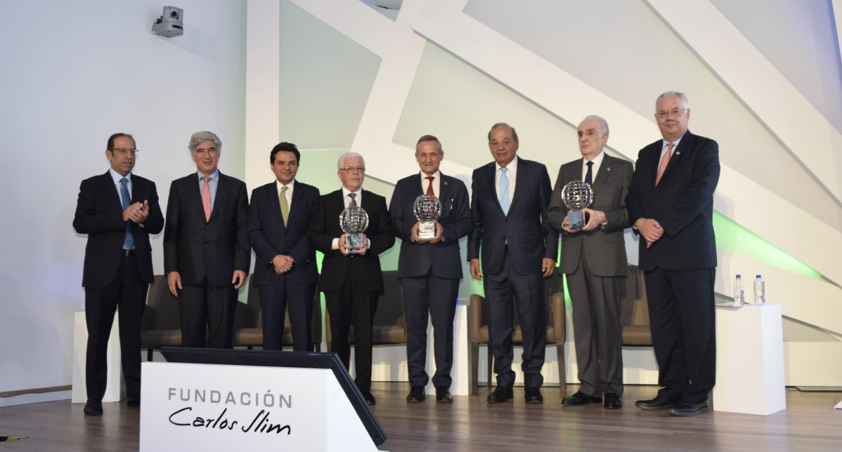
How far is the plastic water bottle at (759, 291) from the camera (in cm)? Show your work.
Edges: (758, 274), (759, 304)
Actual size ≈ 18.1 cm
Size in pixels = √((759 - 758)² + (304 - 274)²) = 30 px
Focal length ≈ 740 px
Distance = focal length · actual size / size in pixels = 740 · 18.1 / 30 = 446.5 cm
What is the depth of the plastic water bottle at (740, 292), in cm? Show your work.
Edges: (738, 274), (740, 305)
Actual size ≈ 18.9 cm
Size in pixels = √((740 - 738)² + (305 - 274)²) = 31 px
Distance = focal length · actual size / size in pixels = 740 · 18.9 / 31 = 451.2 cm
